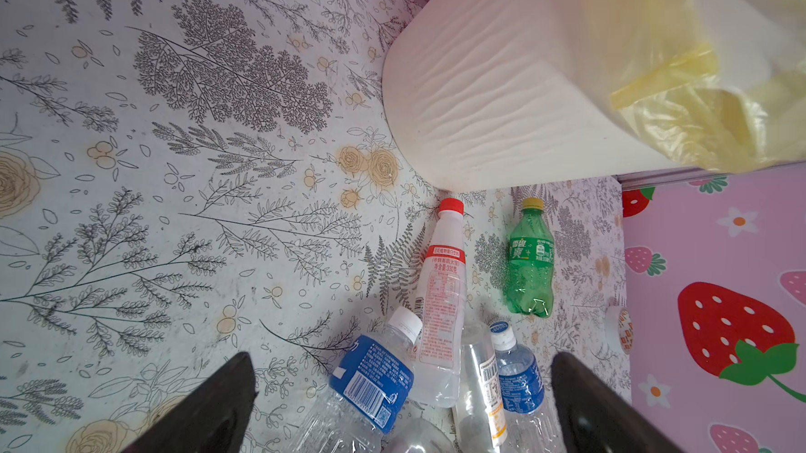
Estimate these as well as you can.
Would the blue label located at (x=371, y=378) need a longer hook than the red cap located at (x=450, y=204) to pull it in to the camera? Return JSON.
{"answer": "no"}
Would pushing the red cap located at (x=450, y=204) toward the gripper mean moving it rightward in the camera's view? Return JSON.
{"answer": "no"}
